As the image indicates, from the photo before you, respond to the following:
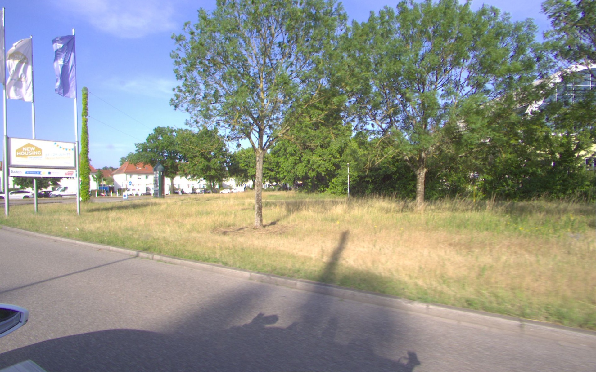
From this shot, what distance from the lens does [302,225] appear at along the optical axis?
42.6 feet

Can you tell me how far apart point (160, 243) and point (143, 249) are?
2.14 feet

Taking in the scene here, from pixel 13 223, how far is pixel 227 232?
10067 millimetres

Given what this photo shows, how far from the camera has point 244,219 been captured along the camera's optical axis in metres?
15.3

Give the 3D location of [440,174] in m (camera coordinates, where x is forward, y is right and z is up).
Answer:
(27.91, 13.02, 1.46)

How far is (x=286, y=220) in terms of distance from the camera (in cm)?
1449

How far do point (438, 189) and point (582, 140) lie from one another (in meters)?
9.83

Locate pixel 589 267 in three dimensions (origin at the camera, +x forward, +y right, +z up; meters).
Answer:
(5.54, 5.30, -1.32)

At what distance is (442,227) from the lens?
34.7 feet

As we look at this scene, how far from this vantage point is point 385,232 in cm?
994

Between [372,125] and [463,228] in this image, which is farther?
[372,125]

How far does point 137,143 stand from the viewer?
59.0m

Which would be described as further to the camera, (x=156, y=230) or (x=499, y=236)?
(x=156, y=230)

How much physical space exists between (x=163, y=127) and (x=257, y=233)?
61020mm

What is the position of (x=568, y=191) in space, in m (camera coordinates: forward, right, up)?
(22.28, 19.78, 0.05)

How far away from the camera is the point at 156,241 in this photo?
28.4 ft

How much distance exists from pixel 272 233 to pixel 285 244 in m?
2.58

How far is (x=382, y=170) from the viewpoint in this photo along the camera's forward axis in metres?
28.2

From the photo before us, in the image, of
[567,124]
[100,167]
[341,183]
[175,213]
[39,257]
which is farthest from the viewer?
[100,167]

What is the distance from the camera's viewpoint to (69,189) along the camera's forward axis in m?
53.4

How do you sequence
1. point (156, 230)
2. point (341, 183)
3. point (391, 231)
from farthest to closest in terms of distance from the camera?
point (341, 183) > point (156, 230) > point (391, 231)

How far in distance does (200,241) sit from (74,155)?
15549mm

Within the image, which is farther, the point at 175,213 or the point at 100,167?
the point at 100,167
